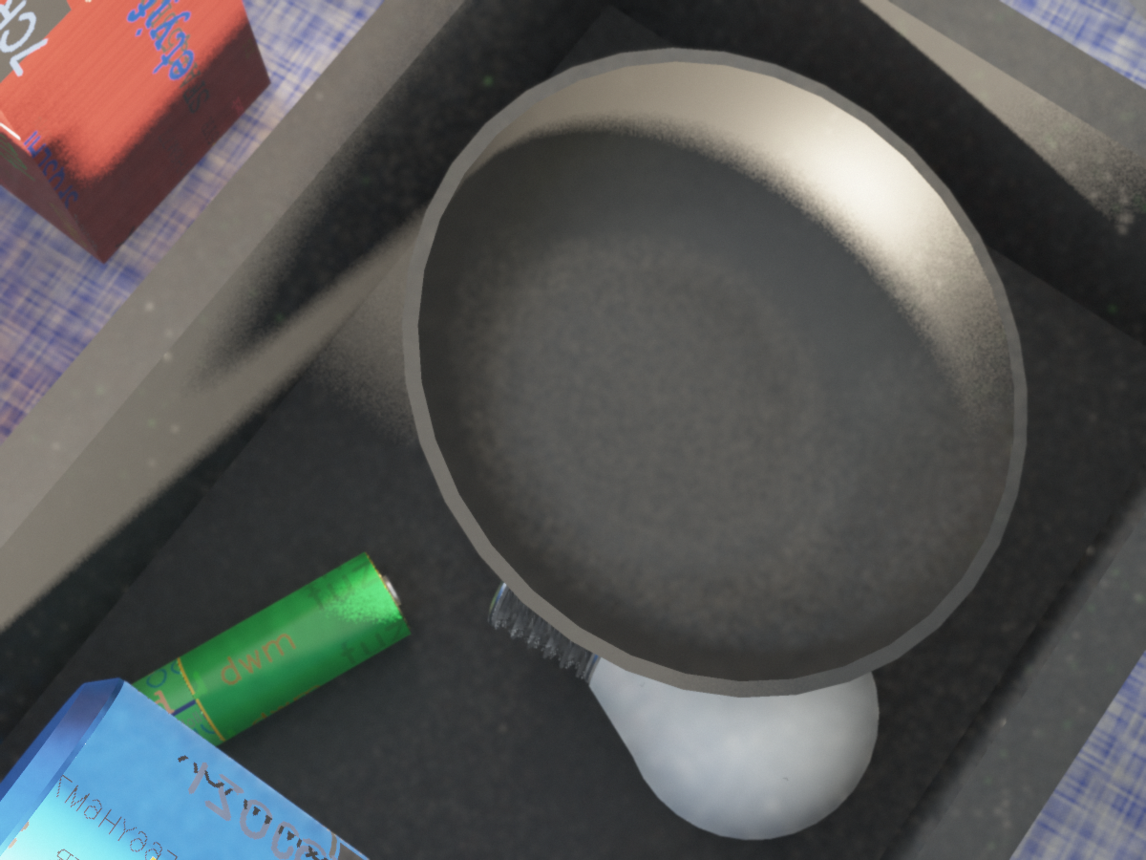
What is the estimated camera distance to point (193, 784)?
0.30 meters

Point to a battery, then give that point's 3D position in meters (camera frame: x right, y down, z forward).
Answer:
(281, 652), at (-0.063, 0.048, 0.396)

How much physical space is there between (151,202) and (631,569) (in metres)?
0.16

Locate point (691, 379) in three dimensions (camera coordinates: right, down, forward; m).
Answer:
(0.025, -0.011, 0.385)

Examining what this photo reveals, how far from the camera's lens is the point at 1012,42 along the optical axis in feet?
1.25

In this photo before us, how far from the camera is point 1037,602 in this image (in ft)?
1.37

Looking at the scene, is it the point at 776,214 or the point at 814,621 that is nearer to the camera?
the point at 814,621

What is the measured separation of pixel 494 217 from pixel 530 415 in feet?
0.13

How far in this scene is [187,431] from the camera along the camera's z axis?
39.6cm

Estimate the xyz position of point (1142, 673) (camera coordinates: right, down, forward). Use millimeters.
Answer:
(129, 55, 415)

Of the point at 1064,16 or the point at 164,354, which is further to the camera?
the point at 1064,16

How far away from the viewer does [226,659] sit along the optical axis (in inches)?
15.57

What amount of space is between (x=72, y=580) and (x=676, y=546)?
0.13 metres

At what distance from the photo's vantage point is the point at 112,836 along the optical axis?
0.29 metres

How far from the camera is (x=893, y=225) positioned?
388 millimetres

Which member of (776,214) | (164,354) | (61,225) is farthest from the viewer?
(61,225)

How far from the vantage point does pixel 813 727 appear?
36.0 cm
